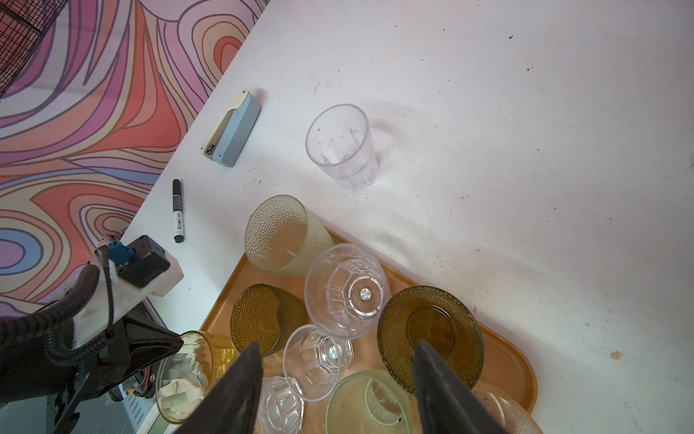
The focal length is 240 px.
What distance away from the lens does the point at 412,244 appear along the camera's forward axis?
309mm

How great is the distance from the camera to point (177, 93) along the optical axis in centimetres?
60.6

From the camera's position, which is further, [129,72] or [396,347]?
[129,72]

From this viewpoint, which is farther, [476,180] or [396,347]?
[476,180]

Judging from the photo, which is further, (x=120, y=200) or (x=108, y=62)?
(x=120, y=200)

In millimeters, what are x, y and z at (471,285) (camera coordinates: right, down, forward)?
(155, 73, 271)

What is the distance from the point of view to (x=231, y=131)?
474 millimetres

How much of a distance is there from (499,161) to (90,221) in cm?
83.3

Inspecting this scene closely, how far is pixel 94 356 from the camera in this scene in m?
0.201

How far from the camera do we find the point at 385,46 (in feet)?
1.406

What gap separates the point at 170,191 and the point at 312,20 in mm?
477

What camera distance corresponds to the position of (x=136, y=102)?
1.815ft

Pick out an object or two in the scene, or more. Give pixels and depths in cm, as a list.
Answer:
- marker (176, 210): 50.2 cm

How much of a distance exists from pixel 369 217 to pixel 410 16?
1.152ft

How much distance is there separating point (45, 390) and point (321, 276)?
23.8 centimetres

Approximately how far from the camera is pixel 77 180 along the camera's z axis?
53.4 cm

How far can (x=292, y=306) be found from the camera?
287 millimetres

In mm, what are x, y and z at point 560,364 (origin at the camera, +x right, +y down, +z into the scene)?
(212, 129, 225)
